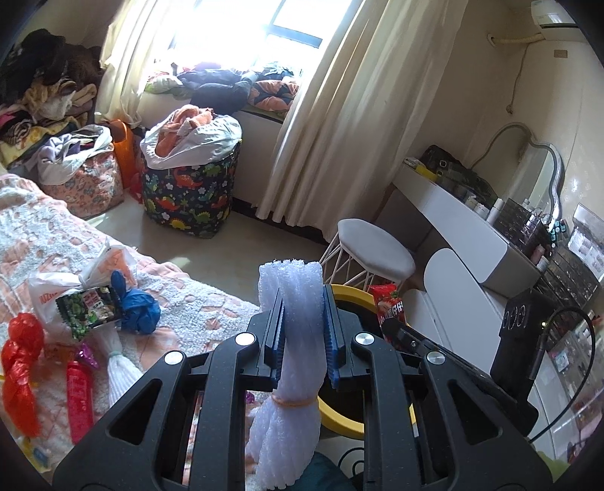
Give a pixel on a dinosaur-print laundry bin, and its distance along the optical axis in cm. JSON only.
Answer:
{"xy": [189, 196], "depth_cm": 96.8}

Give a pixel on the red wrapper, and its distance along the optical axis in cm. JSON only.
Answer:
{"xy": [389, 308], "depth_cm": 20.5}

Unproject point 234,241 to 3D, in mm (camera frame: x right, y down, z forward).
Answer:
(-367, 7, 1239)

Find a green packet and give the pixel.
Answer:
(91,310)

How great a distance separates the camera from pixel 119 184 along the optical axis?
1029 millimetres

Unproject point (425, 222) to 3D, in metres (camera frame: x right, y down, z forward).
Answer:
(0.817, -0.121, 1.378)

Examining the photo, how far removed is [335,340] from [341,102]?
1188mm

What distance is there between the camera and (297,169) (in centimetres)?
117.6

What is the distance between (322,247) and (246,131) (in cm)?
85.4

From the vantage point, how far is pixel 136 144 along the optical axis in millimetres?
1142

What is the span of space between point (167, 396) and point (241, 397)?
0.87 inches

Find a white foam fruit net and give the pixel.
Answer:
(293, 355)

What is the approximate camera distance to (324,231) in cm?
143.1

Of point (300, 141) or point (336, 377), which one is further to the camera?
point (300, 141)

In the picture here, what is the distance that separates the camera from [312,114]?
3.385ft

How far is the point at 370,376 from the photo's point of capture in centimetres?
6.2

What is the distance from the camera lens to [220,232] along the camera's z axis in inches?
49.27

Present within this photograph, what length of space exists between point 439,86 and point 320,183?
95.6 cm

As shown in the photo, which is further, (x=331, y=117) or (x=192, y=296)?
(x=331, y=117)

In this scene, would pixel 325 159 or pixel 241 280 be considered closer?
pixel 241 280

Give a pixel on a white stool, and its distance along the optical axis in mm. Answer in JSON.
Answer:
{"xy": [374, 253], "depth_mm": 778}

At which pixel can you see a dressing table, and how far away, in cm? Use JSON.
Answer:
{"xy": [464, 227], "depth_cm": 62.0}

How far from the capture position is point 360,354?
2.84 inches
